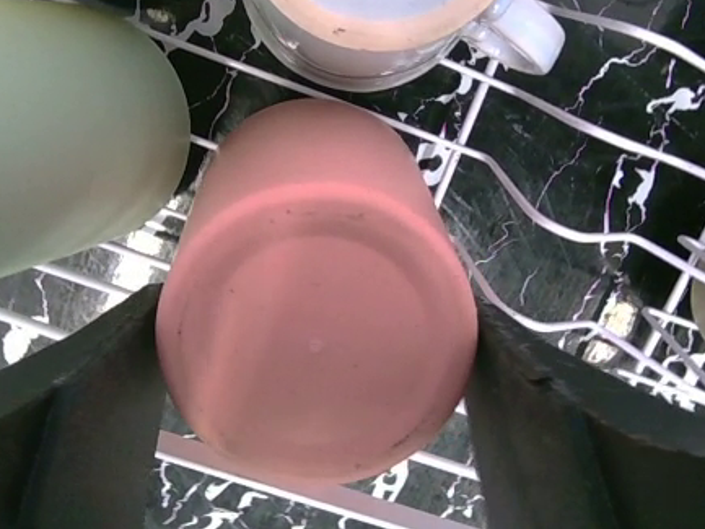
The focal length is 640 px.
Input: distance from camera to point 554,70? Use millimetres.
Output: About 258mm.
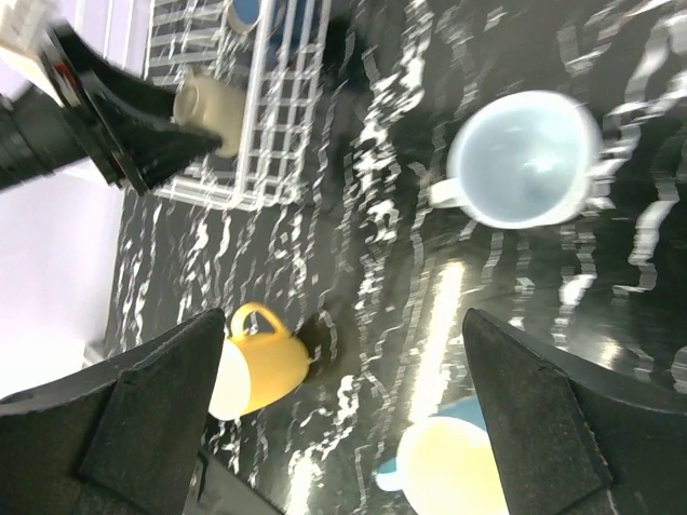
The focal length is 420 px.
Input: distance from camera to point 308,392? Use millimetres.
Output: About 493mm.
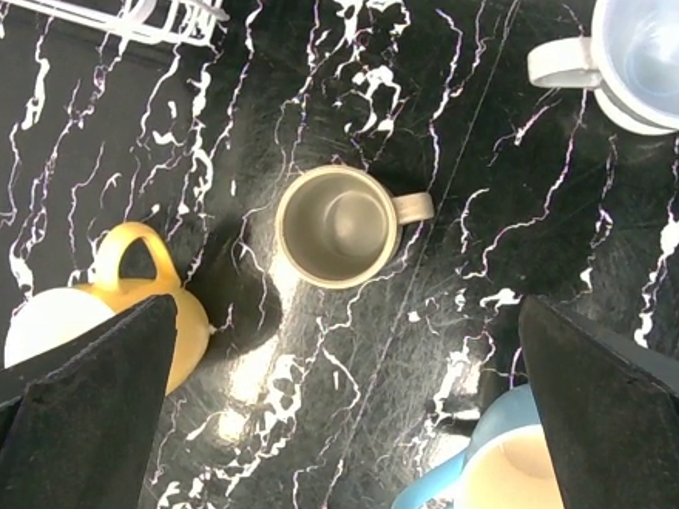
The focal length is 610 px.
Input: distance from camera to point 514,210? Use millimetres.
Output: About 350mm.
